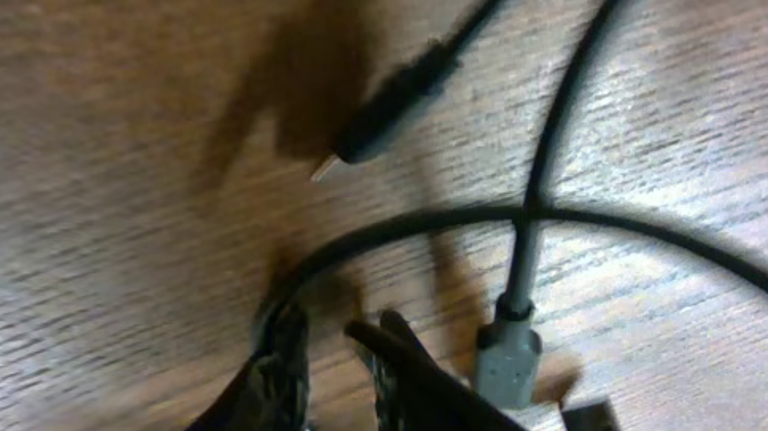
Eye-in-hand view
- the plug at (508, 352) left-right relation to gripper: Right
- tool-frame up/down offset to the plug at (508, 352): Down 1.3 cm
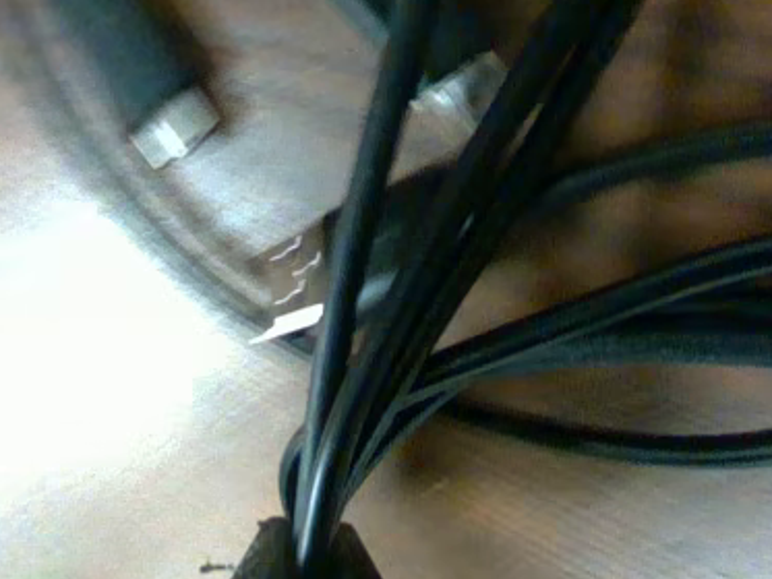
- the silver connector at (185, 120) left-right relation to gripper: Left
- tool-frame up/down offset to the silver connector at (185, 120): Up 5.5 cm
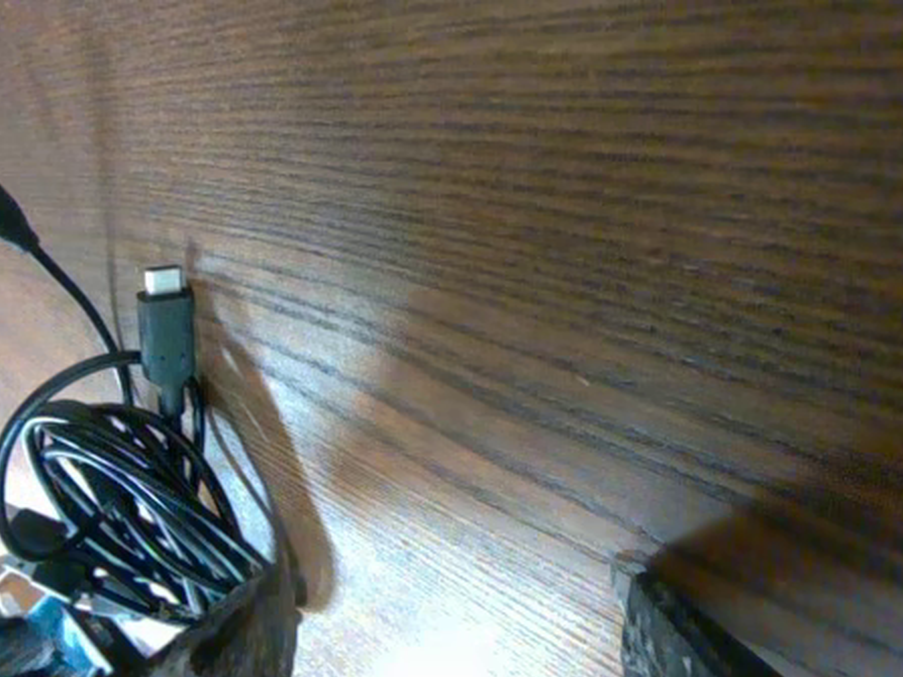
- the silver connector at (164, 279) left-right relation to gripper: Left
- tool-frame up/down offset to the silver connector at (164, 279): Up 2.4 cm
